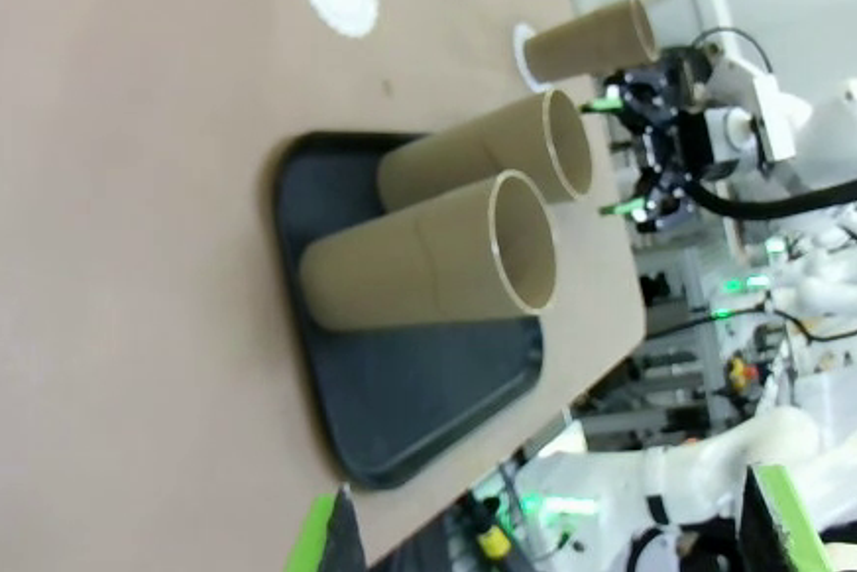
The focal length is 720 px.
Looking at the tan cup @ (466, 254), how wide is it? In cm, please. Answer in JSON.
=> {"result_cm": 7.3}
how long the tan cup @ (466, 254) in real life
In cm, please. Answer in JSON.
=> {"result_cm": 16.9}
